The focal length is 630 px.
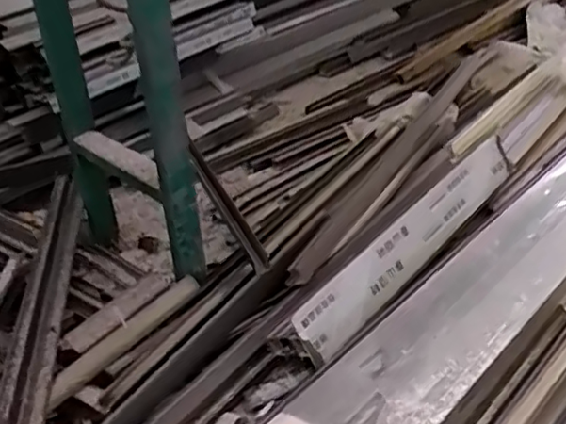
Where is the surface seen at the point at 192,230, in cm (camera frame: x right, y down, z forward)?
(-11.3, 2.3, 78.8)

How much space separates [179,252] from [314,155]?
411mm

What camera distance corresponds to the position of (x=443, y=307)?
28.90 inches

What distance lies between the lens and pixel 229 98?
4.198 feet

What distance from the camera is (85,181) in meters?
1.000

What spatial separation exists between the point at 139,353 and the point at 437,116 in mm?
671

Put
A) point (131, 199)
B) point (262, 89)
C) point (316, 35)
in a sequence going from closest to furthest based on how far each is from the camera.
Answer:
point (131, 199)
point (262, 89)
point (316, 35)

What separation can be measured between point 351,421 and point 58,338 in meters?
0.370

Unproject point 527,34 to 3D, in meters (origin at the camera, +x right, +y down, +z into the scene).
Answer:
(0.622, -0.451, 1.621)

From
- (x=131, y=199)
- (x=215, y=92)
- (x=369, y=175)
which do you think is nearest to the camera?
(x=369, y=175)

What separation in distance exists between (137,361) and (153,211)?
35.8cm

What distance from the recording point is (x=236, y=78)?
1339mm

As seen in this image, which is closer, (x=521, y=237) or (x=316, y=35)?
(x=521, y=237)

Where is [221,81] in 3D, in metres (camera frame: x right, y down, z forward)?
(-0.125, -0.266, 1.290)

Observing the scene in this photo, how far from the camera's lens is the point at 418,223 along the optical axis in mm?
859

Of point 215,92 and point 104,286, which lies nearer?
point 104,286

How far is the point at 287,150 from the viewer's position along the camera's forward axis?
1164mm

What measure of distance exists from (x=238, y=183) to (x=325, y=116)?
26.5cm

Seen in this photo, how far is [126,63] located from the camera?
1.155 m

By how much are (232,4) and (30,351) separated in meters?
0.840

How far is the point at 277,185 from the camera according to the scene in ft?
3.507

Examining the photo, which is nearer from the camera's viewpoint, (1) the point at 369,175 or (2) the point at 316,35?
(1) the point at 369,175

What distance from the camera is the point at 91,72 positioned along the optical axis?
1082 millimetres
